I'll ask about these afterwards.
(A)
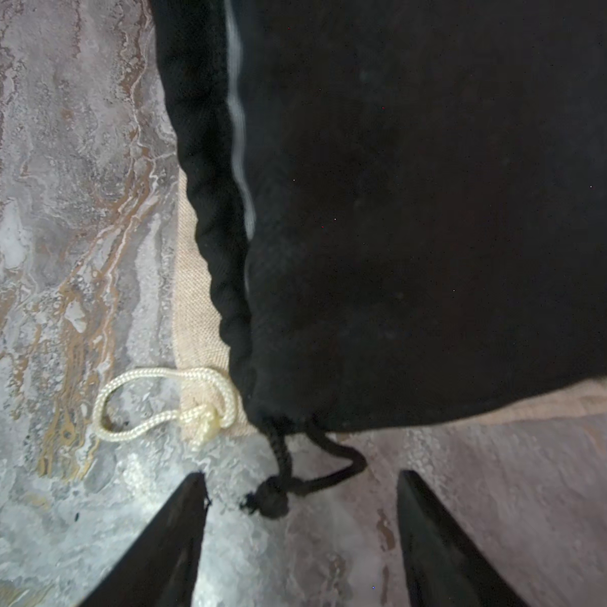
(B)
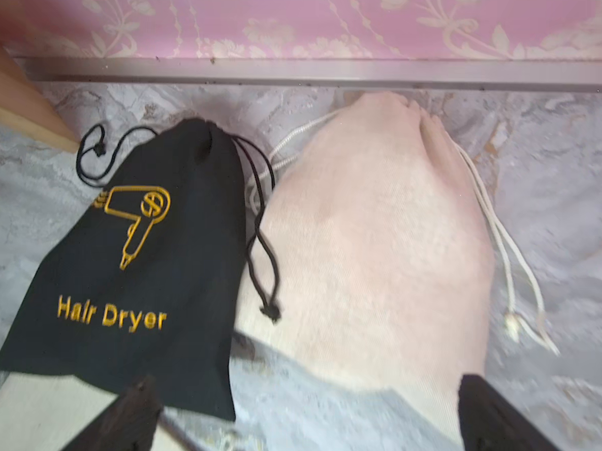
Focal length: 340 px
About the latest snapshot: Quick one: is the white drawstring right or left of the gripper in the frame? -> Right.
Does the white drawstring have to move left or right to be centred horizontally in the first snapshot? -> Right.
